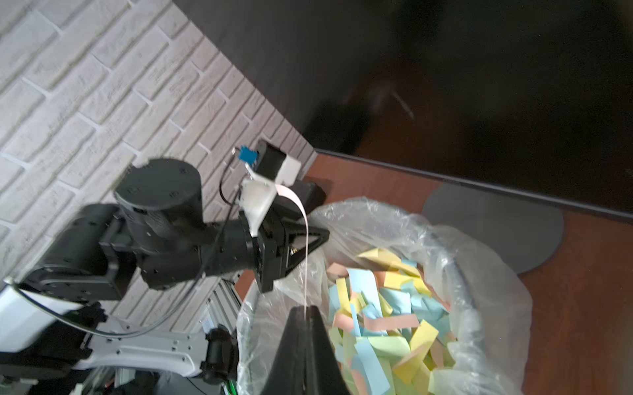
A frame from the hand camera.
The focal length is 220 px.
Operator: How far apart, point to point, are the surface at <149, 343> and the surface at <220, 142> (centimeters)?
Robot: 51.4
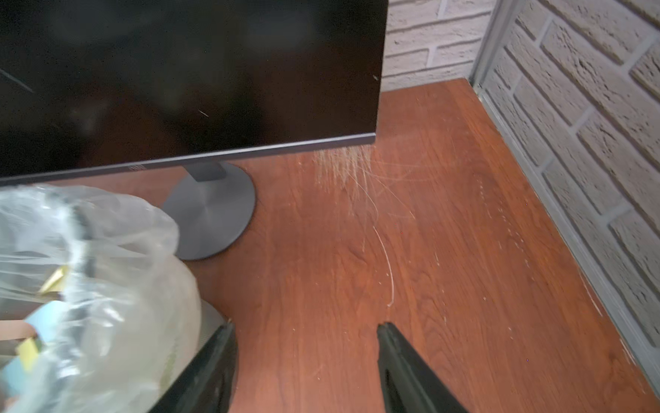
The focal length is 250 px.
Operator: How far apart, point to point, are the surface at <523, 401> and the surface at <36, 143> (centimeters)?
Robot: 61.9
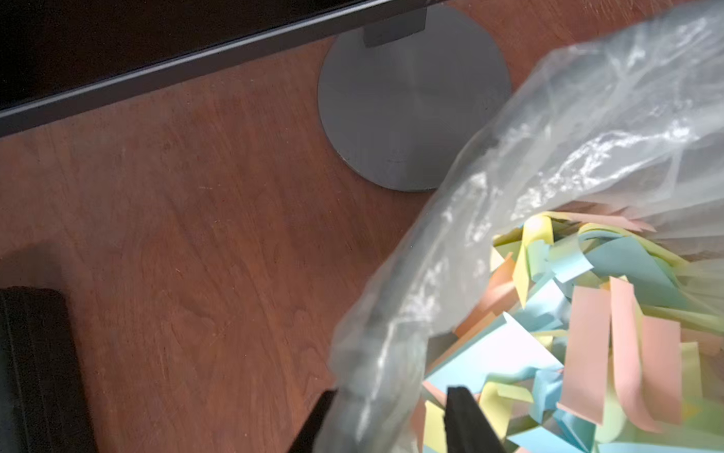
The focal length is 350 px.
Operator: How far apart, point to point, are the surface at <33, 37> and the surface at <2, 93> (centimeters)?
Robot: 3.7
